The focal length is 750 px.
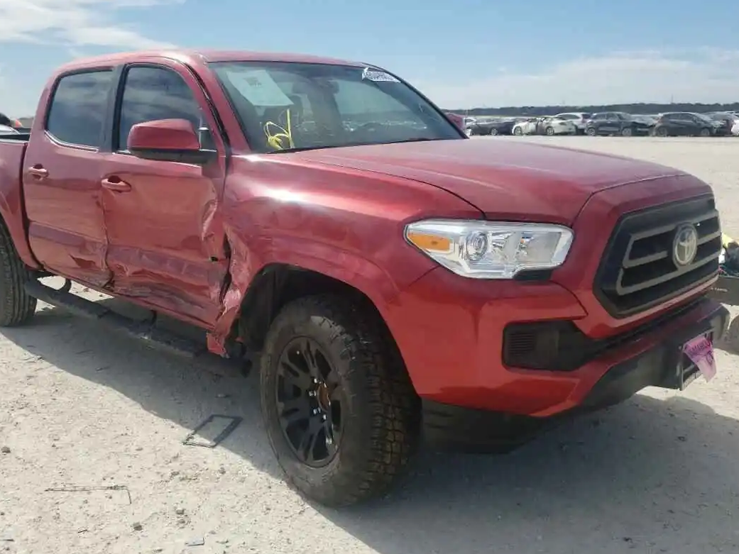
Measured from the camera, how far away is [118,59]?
4.48m

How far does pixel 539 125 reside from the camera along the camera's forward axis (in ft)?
162

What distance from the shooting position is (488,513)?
3.21 metres

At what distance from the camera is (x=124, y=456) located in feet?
12.1

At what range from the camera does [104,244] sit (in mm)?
4358

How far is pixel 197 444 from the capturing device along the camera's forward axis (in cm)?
386

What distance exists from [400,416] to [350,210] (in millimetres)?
833

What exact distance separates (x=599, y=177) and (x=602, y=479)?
1420mm

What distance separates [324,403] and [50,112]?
3.18 metres

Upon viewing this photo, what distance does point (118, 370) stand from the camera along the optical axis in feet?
16.3

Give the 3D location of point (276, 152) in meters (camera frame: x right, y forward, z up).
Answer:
(-0.43, 3.49, 0.58)

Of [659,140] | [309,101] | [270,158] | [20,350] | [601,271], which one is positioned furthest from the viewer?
[659,140]

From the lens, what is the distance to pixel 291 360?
3286 mm

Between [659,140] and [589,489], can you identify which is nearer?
[589,489]

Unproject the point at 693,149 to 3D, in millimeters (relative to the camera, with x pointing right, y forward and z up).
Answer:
(11250, 26638, 4433)

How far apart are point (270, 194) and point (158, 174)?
0.92 metres

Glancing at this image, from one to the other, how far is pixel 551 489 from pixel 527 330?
3.71 feet

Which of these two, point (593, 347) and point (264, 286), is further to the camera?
point (264, 286)

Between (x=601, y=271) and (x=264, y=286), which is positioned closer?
(x=601, y=271)

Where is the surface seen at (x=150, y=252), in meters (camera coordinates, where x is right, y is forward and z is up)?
(-1.17, 3.99, 0.13)

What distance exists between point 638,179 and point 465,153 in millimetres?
755

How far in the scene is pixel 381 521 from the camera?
124 inches

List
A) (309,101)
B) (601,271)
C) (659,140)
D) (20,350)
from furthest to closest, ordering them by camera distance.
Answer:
(659,140), (20,350), (309,101), (601,271)
